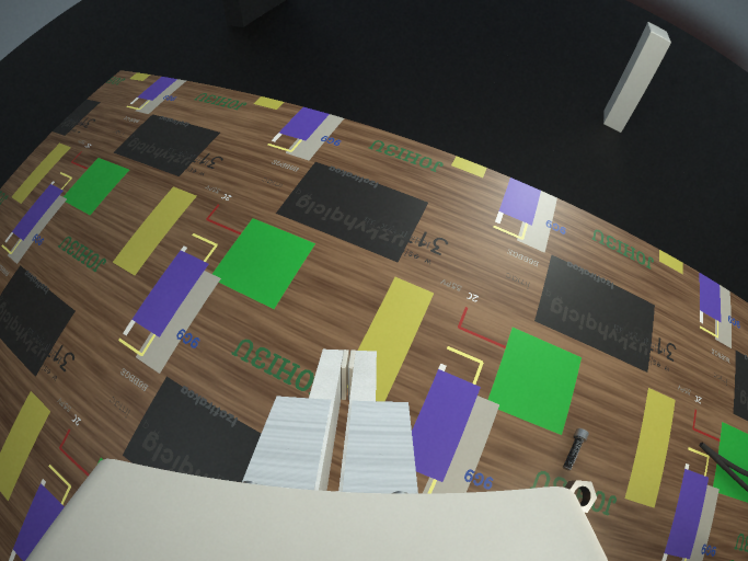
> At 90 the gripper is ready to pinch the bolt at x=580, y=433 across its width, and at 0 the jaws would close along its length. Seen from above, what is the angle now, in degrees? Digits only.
59
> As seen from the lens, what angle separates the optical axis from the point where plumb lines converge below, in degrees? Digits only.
29
